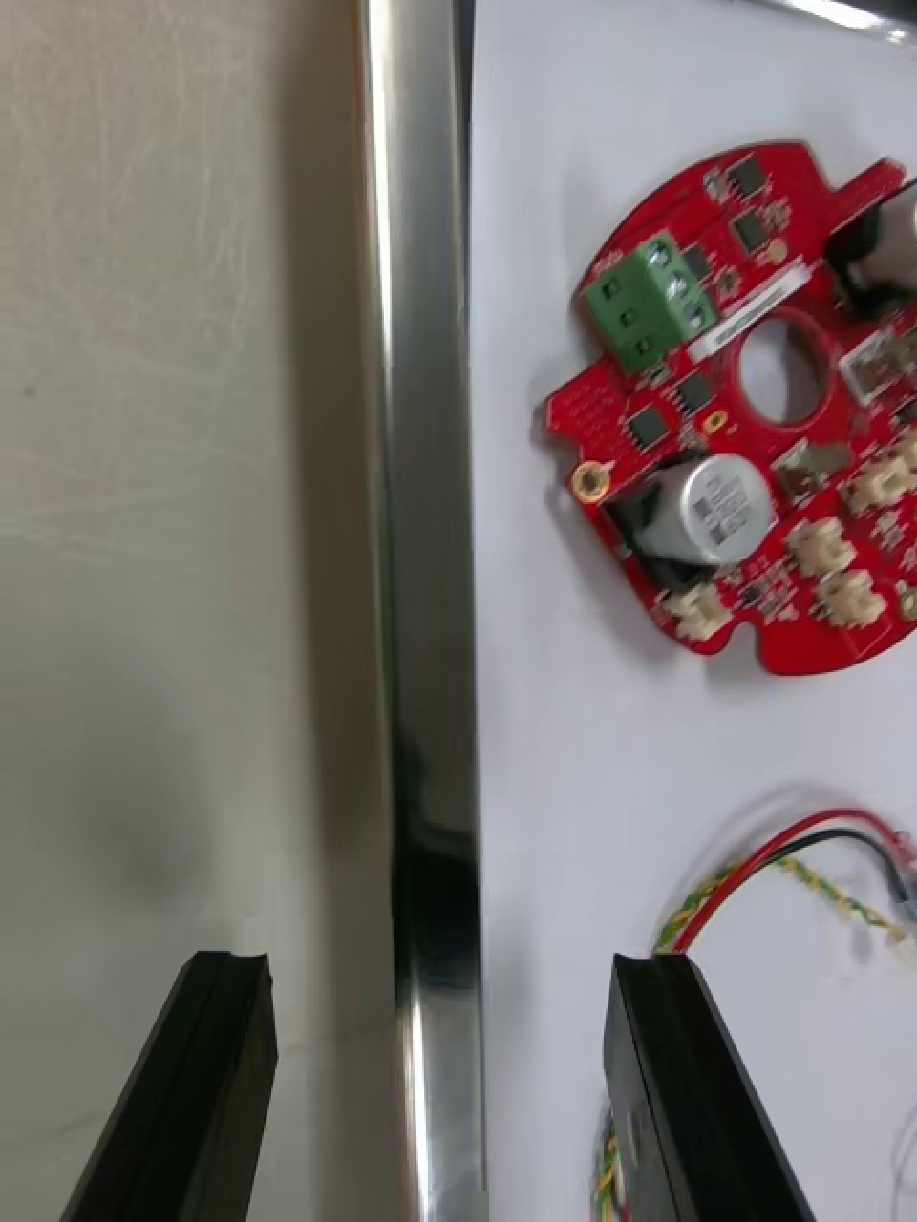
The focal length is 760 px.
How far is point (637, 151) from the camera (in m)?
0.125
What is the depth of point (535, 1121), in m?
0.148
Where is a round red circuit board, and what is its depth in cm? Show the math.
Pixel: (736, 419)
Edge pixels: (728, 151), (728, 642)
Size in the image = 642 - 151 = 491 px
True size: about 8.6 cm
Distance from the camera = focal length * true size / size in the image = 760 * 8.6 / 491 = 13.3 cm
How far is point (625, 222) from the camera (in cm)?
12.4
